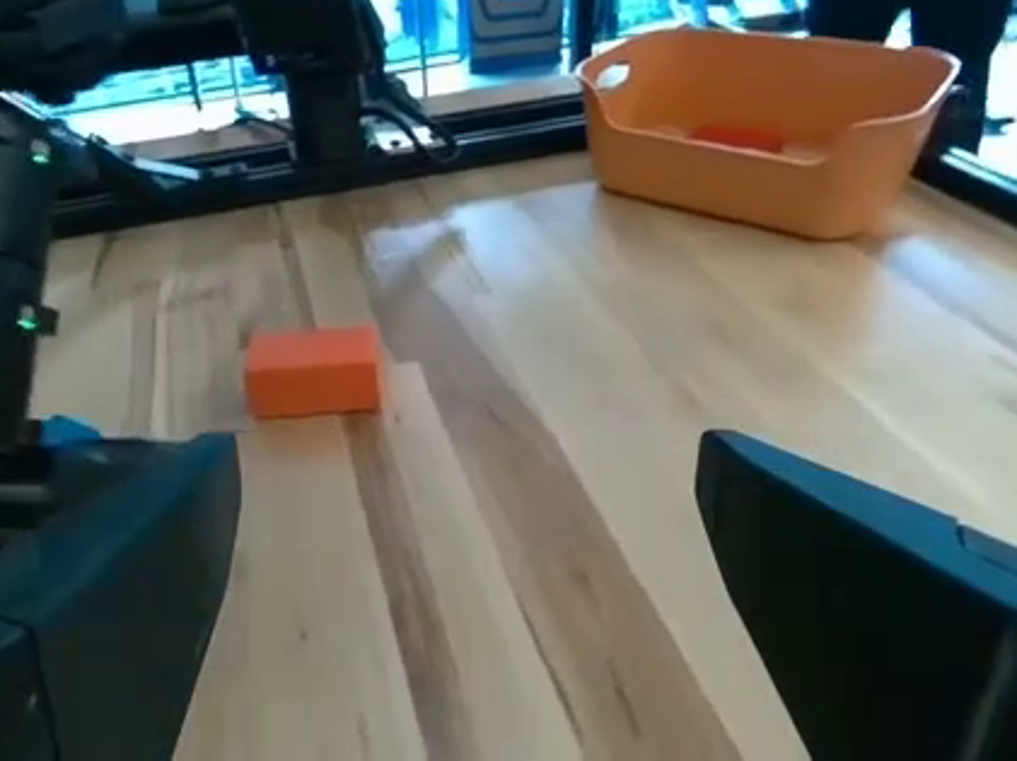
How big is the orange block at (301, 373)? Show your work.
True size ≈ 6.0 cm
Edges: (244, 377), (377, 368)
Size in the image = sqrt((377 - 244)^2 + (377 - 368)^2) = 133 px
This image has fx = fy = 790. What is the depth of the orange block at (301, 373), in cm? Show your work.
Distance = focal length * true size / size in the image = 790 * 6.0 / 133 = 35.6 cm
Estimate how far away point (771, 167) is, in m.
0.45
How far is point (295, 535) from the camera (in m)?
0.31
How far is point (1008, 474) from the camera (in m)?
0.30
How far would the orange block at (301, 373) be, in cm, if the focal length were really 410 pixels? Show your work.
Distance = focal length * true size / size in the image = 410 * 6.0 / 133 = 18.5 cm
